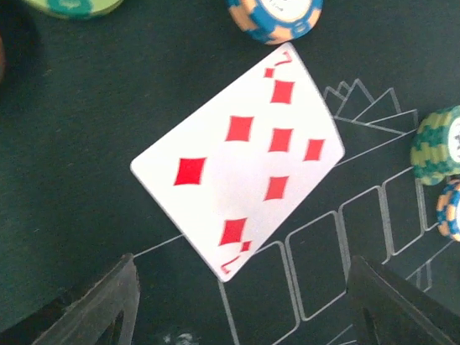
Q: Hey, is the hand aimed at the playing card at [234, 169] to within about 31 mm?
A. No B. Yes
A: B
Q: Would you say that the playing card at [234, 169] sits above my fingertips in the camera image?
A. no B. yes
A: B
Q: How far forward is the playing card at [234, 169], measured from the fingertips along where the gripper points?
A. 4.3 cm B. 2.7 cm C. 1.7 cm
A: A
